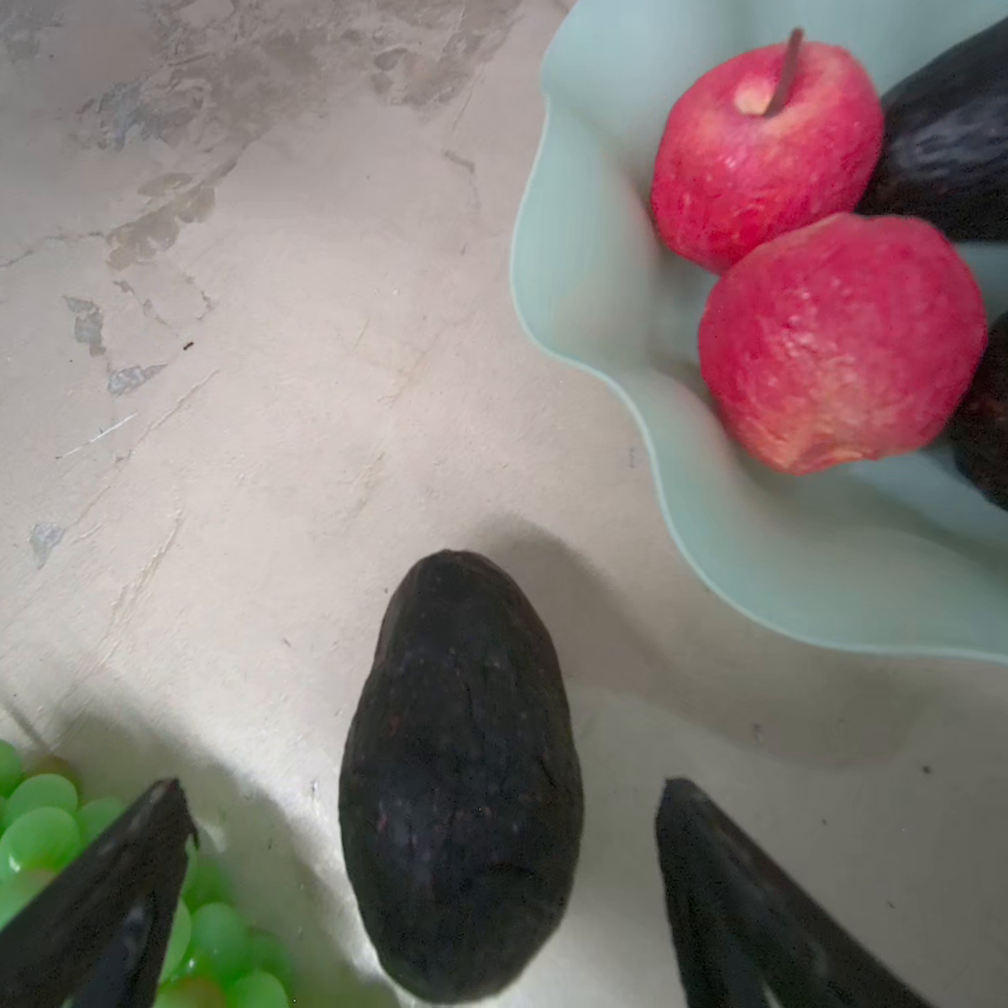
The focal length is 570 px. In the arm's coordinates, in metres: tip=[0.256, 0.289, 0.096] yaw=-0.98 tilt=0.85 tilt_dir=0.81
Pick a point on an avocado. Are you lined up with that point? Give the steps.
Avocado: pixel (462, 779)
Going straight down, the gripper lands at: (439, 805)
Error right in the image ≈ 0.004 m
Error up in the image ≈ 0.004 m
Image right, in the arm's axes = (cos(yaw), sin(yaw)) = (cos(-0.98), sin(-0.98)) = (0.557, -0.830)
Image up, in the arm's axes = (-sin(yaw), cos(yaw)) = (0.830, 0.557)
Move = error right × image right + error up × image up = 0.004 × (0.557, -0.830) + 0.004 × (0.830, 0.557) = (0.006, -0.001) m
New position = tip + move = (0.256, 0.289) + (0.006, -0.001) = (0.262, 0.288) m
Distance to move = √(0.006² + (-0.001)²) = 0.006 m
Lined up (within 0.02 m)? 0.006 < 0.02, so yes
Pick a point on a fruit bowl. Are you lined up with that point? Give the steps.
Fruit bowl: pixel (899, 579)
Going straight down, the gripper lands at: (439, 805)
Error right in the image ≈ 0.091 m
Error up in the image ≈ 0.039 m
Image right, in the arm's axes = (cos(yaw), sin(yaw)) = (cos(-0.98), sin(-0.98)) = (0.557, -0.830)
Image up, in the arm's axes = (-sin(yaw), cos(yaw)) = (0.830, 0.557)
Move = error right × image right + error up × image up = 0.091 × (0.557, -0.830) + 0.039 × (0.830, 0.557) = (0.083, -0.054) m
New position = tip + move = (0.256, 0.289) + (0.083, -0.054) = (0.339, 0.235) m
Distance to move = √(0.083² + (-0.054)²) = 0.099 m
Lined up (within 0.02 m)? 0.099 ≥ 0.02, so no
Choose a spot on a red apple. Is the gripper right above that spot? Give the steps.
Red apple: pixel (776, 128)
Going straight down, the gripper lands at: (439, 805)
Error right in the image ≈ 0.087 m
Error up in the image ≈ 0.142 m
Image right, in the arm's axes = (cos(yaw), sin(yaw)) = (cos(-0.98), sin(-0.98)) = (0.557, -0.830)
Image up, in the arm's axes = (-sin(yaw), cos(yaw)) = (0.830, 0.557)
Move = error right × image right + error up × image up = 0.087 × (0.557, -0.830) + 0.142 × (0.830, 0.557) = (0.166, 0.007) m
New position = tip + move = (0.256, 0.289) + (0.166, 0.007) = (0.422, 0.296) m
Distance to move = √(0.166² + 0.007²) = 0.166 m
Lined up (within 0.02 m)? 0.166 ≥ 0.02, so no
